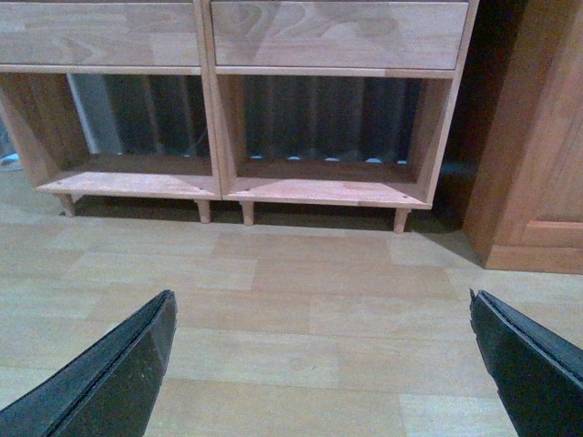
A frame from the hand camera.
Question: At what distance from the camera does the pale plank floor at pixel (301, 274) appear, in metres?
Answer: In this image, the depth of the pale plank floor at pixel (301, 274) is roughly 0.928m.

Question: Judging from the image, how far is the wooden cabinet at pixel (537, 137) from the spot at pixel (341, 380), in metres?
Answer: The real-world distance between the wooden cabinet at pixel (537, 137) and the spot at pixel (341, 380) is approximately 0.651m.

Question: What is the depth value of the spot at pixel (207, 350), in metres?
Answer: The spot at pixel (207, 350) sits 0.719m from the camera.

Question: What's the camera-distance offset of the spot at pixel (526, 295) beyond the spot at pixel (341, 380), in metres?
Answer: In this image, the spot at pixel (526, 295) is behind the spot at pixel (341, 380) by roughly 0.164m.

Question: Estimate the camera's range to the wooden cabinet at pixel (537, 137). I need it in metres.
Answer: In this image, the depth of the wooden cabinet at pixel (537, 137) is roughly 0.768m.

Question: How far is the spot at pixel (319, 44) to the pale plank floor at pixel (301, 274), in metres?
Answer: A string stretched from the spot at pixel (319, 44) to the pale plank floor at pixel (301, 274) would measure 0.551m.

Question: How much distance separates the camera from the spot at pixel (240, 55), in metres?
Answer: The spot at pixel (240, 55) lies at roughly 0.863m from the camera.

